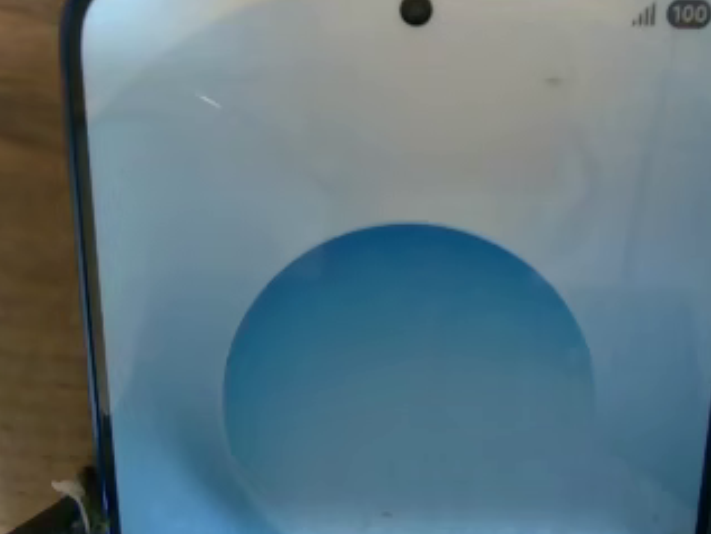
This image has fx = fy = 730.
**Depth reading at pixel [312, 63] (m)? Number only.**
0.083

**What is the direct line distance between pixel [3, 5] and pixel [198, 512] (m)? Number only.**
0.065

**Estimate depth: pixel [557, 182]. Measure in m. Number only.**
0.085

